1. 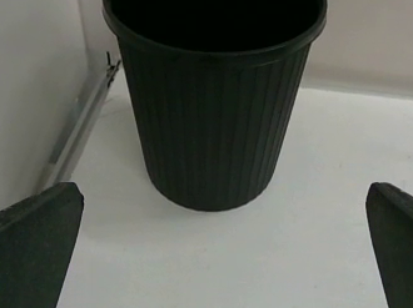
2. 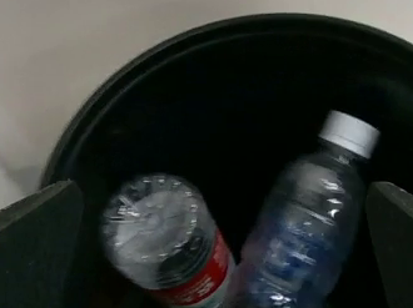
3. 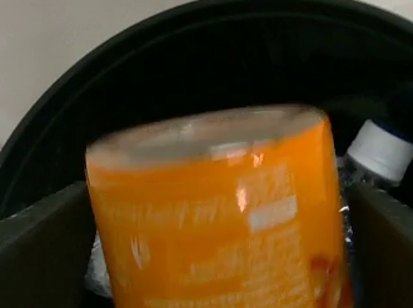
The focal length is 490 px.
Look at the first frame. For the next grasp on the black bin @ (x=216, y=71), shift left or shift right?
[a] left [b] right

[a] left

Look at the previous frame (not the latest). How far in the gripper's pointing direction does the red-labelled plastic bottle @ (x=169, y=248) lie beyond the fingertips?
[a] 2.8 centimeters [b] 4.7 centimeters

[b] 4.7 centimeters

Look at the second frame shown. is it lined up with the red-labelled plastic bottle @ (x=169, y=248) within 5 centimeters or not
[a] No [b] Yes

[a] No

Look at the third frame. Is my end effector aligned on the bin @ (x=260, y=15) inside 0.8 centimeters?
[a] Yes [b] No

[b] No

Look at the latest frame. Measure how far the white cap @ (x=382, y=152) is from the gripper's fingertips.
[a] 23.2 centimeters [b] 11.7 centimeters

[b] 11.7 centimeters

